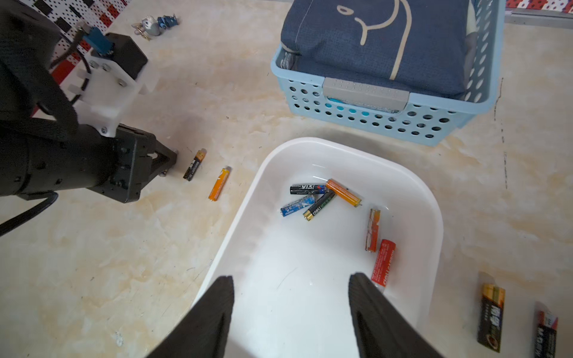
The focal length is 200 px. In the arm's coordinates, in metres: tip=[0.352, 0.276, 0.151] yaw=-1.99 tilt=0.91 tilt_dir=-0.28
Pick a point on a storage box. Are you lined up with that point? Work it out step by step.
Storage box: pixel (310, 141)
Spot straight below the gripper: (310, 282)
Gap right in the image ≈ 0.010 m
Gap up in the image ≈ 0.124 m
Image right, in the arm's axes = (cos(yaw), sin(yaw)) = (cos(-1.99), sin(-1.99)) = (-0.407, -0.913)
Image up, in the arm's axes = (-sin(yaw), cos(yaw)) = (0.913, -0.407)
Move = gap right * image right + gap up * image up = 0.010 * (-0.407, -0.913) + 0.124 * (0.913, -0.407) = (0.109, -0.060) m
New position = tip + move = (0.352, 0.276) + (0.109, -0.060) = (0.461, 0.216) m
Length of the move = sqrt(0.109^2 + (-0.060)^2) = 0.124 m
Lined up (within 0.02 m)? 0.124 >= 0.02, so no
